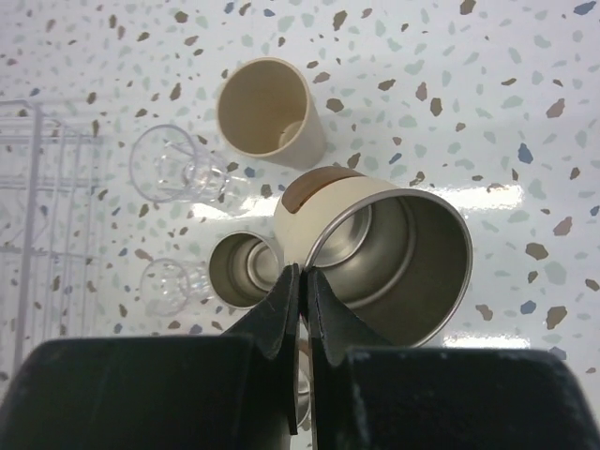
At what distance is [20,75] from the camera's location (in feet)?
1.85

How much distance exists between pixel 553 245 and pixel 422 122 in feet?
0.60

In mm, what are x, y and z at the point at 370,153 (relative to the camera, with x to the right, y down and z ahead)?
(72, -87, 417)

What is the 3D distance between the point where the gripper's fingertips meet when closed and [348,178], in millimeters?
49

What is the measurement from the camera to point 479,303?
0.38 m

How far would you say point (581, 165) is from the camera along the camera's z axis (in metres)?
0.36

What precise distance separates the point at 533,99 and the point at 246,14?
0.35m

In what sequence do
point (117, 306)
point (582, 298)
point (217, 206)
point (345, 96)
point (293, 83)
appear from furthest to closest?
point (117, 306), point (217, 206), point (345, 96), point (582, 298), point (293, 83)

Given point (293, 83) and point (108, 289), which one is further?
point (108, 289)

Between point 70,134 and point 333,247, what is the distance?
514mm

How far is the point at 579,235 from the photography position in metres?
0.36

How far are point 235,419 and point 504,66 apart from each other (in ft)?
1.48

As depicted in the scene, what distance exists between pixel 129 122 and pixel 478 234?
46.8 cm

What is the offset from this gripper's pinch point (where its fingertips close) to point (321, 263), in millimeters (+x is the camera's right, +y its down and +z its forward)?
(9, 0, 50)

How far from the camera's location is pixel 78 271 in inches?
20.49

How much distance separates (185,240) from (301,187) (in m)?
0.33

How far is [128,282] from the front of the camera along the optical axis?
0.50m

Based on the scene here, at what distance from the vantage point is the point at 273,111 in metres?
0.39

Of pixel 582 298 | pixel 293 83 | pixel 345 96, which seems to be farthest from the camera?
pixel 345 96

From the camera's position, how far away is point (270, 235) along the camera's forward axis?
1.458 feet

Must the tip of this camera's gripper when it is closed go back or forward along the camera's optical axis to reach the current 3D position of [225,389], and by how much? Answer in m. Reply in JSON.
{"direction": "back", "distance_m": 0.117}

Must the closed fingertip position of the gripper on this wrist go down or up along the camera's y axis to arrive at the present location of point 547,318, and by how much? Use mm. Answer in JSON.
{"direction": "down", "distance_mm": 70}

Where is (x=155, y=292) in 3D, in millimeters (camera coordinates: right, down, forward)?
(-200, 81, 484)

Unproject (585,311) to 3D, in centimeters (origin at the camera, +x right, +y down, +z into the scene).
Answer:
(27.2, 7.9, 35.6)

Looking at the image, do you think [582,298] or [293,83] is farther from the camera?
[582,298]

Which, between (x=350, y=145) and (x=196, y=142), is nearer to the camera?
(x=350, y=145)

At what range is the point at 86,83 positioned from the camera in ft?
1.74
